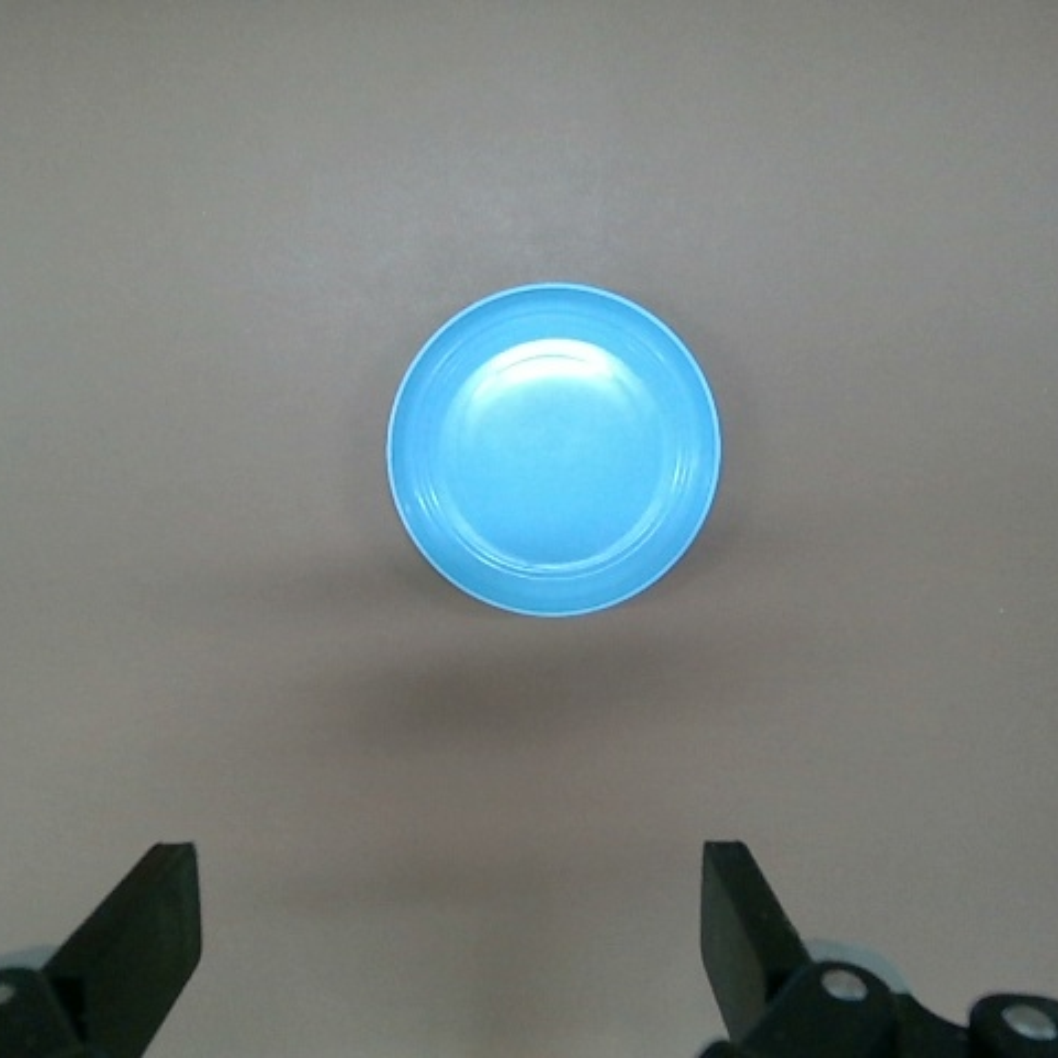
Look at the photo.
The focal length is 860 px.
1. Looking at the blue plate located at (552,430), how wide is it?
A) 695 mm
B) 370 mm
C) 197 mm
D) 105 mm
C
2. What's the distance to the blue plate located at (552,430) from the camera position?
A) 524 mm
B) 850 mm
A
